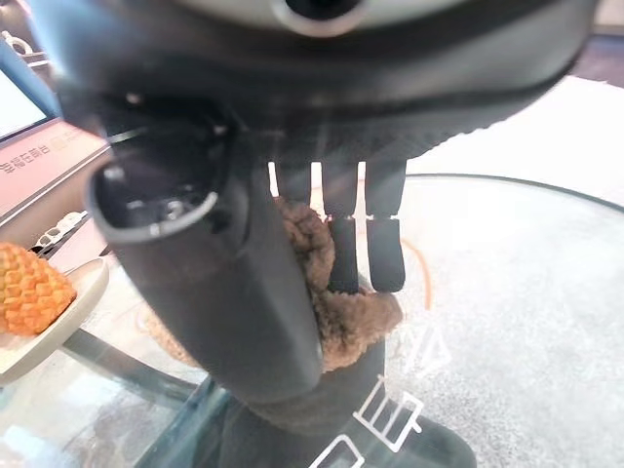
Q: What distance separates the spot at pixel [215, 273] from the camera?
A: 6.2 cm
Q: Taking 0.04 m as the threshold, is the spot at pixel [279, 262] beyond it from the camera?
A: yes
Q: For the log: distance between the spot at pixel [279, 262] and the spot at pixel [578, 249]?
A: 58.8 cm
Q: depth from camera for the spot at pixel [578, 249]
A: 46.7 cm
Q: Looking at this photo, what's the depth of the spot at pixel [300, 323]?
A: 8.2 cm
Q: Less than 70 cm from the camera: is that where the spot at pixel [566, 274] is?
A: yes
